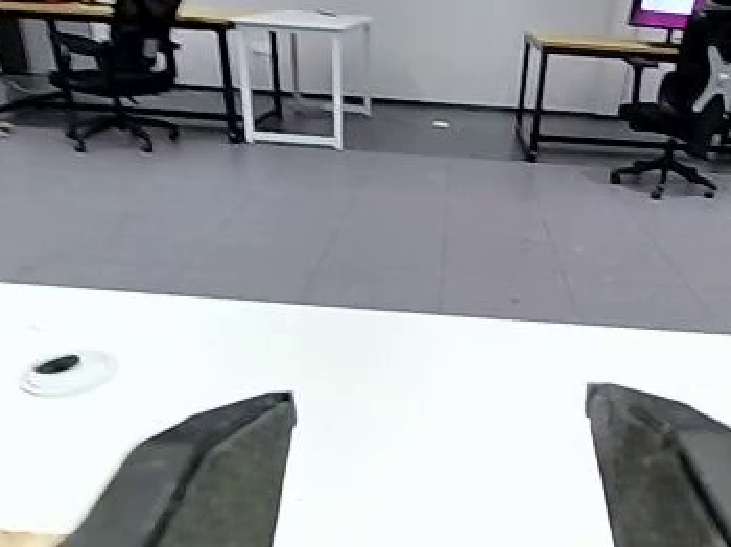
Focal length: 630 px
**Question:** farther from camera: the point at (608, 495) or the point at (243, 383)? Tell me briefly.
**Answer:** The point at (243, 383), I'd say.

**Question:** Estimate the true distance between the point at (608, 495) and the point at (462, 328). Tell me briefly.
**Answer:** About 387 millimetres apart.

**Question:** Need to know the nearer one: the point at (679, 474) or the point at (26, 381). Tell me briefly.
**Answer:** The point at (679, 474), I think.

